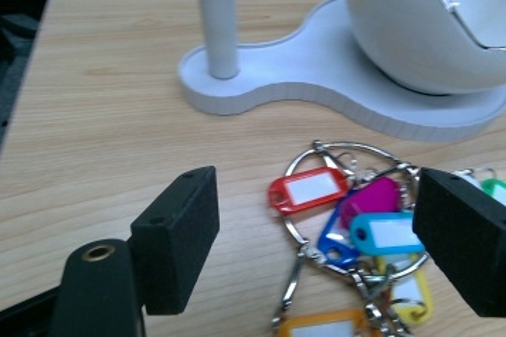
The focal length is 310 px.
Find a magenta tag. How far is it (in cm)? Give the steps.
Location: (372, 197)
Edges: (338, 212), (400, 189)
Size in the image = √((400 - 338)² + (212 - 189)²) = 66 px
Real size ≈ 3.8 cm
Depth = focal length × real size / size in the image = 310 × 3.8 / 66 = 17.8 cm
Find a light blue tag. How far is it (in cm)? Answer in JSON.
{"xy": [380, 234], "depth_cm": 15.3}
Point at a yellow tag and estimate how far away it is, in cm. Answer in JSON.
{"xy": [413, 298], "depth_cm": 14.4}
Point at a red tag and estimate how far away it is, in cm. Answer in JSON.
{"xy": [308, 190], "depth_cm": 16.8}
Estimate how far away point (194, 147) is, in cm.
18.5
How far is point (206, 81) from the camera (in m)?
0.198
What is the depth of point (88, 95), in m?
0.200
